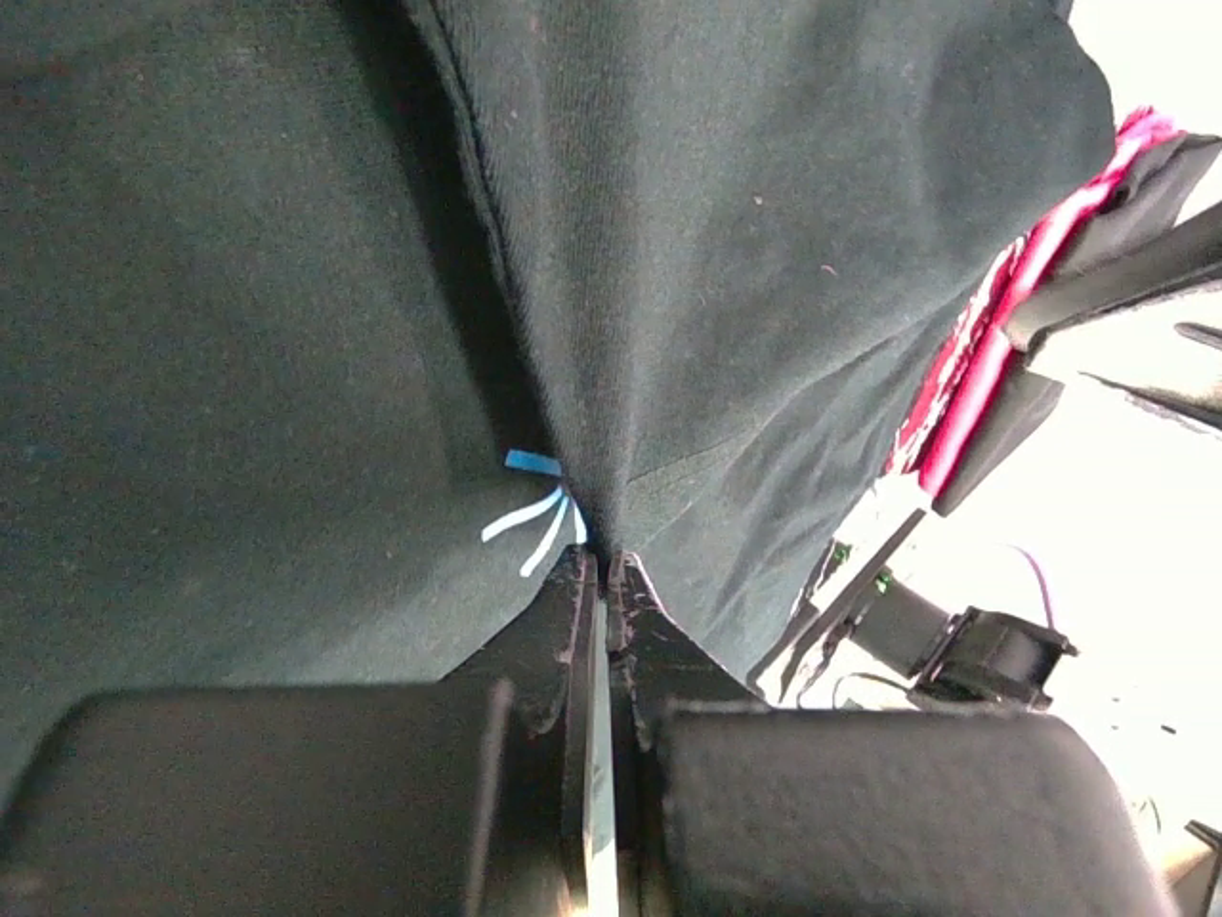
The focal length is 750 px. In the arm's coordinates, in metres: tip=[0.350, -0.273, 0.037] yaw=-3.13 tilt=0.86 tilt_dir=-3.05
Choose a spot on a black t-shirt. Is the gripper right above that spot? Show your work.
Black t-shirt: at (802, 230)
Spot straight below the gripper: (531, 510)
Gap right in the image: about 0.080 m
Gap up in the image: about 0.036 m
Image right, in the arm's axes = (cos(yaw), sin(yaw)) = (cos(-3.13), sin(-3.13)) = (-1.000, -0.012)
Image up, in the arm's axes = (-sin(yaw), cos(yaw)) = (0.012, -1.000)
Move = gap right * image right + gap up * image up = 0.080 * (-1.000, -0.012) + 0.036 * (0.012, -1.000) = (-0.080, -0.037) m
Target = tip + move = (0.350, -0.273) + (-0.080, -0.037) = (0.270, -0.310) m
Length of the move = sqrt((-0.080)^2 + (-0.037)^2) = 0.088 m
Lined up (within 0.02 m)? 0.088 >= 0.02, so no
